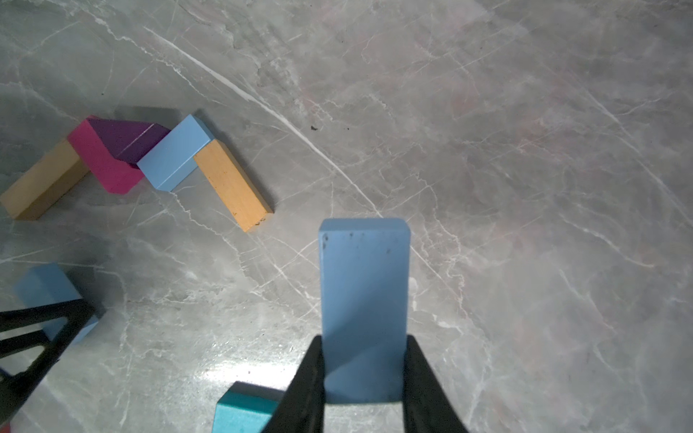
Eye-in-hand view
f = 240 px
- the speckled brick at (x=363, y=277) depth value (centimetres): 7.7
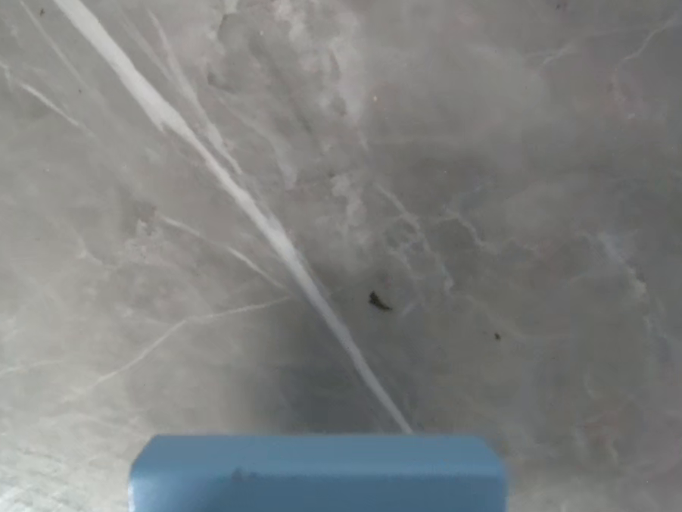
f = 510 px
- the point at (x=345, y=221) depth value (centimetres): 12.7
